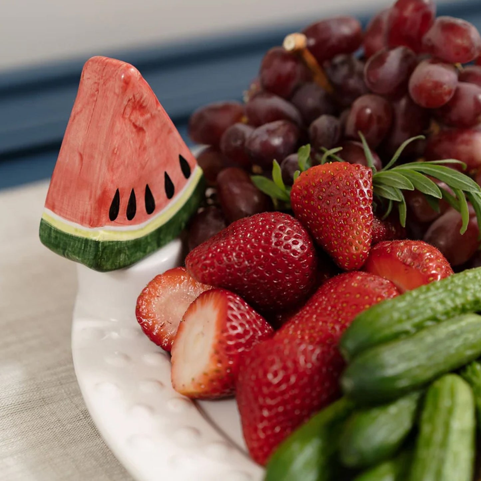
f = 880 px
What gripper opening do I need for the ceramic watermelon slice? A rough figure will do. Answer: approximately 2 inches
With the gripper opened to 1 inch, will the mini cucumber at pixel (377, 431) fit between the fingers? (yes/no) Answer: yes
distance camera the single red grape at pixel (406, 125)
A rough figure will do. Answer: approximately 12 inches
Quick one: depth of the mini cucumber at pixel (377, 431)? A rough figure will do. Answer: approximately 8 inches
